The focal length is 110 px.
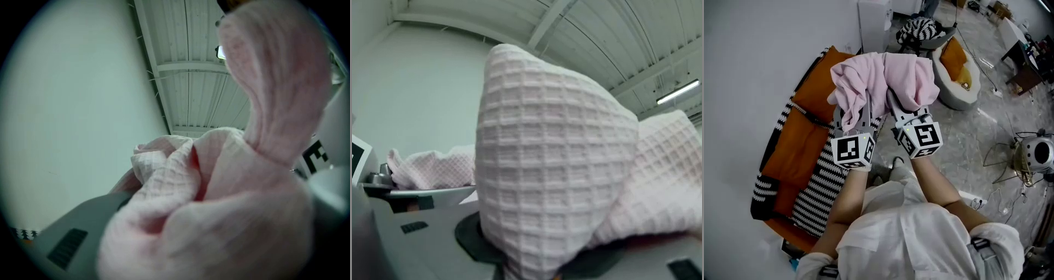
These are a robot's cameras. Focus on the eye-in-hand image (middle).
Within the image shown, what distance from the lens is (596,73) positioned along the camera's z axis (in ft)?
5.542

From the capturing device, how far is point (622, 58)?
1287 millimetres

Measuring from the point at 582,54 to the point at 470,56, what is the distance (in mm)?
1585

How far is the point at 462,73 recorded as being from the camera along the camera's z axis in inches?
37.94

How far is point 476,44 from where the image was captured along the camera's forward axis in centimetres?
112.9

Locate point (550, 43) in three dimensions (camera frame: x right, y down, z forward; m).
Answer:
(0.297, -1.393, 1.326)

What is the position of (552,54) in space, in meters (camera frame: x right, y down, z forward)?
(0.358, -1.281, 1.425)

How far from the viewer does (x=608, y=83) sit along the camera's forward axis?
6.051ft

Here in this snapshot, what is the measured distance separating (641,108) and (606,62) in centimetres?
230.8

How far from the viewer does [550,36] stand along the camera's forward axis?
1227 mm

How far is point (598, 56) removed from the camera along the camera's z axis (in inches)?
54.02

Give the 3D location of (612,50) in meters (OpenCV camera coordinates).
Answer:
(1.288, -1.416, 1.219)

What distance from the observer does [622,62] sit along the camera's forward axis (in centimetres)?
135.0

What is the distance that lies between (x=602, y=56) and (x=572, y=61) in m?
0.502

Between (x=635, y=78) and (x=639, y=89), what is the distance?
61.6cm

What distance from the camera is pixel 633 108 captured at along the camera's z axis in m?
2.449
